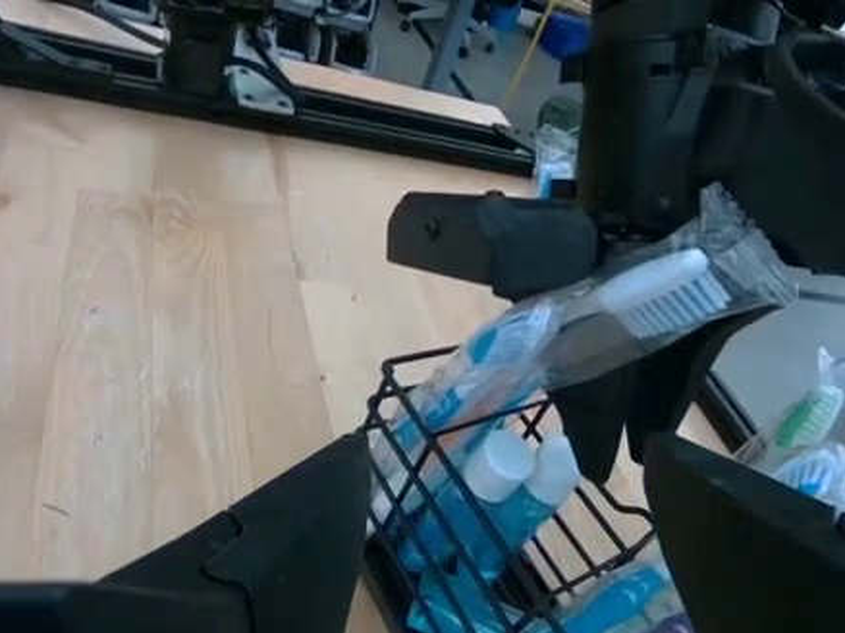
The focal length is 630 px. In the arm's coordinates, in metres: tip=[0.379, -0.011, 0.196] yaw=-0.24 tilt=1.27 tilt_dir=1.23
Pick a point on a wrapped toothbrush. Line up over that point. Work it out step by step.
Wrapped toothbrush: at (600, 317)
Going straight down, the gripper lands: below the image
Gap right in the image ≈ 0.034 m
Gap up in the image ≈ 0.063 m
Image right, in the arm's axes = (cos(yaw), sin(yaw)) = (cos(-0.24), sin(-0.24)) = (0.971, -0.238)
Image up, in the arm's axes = (-sin(yaw), cos(yaw)) = (0.238, 0.971)
Move = gap right · image right + gap up · image up = 0.034 · (0.971, -0.238) + 0.063 · (0.238, 0.971) = (0.048, 0.053) m
Target = tip + move = (0.379, -0.011) + (0.048, 0.053) = (0.427, 0.042) m
Length of the move = √(0.048² + 0.053²) = 0.072 m
Already lined up (within 0.02 m)? 0.072 ≥ 0.02, so no
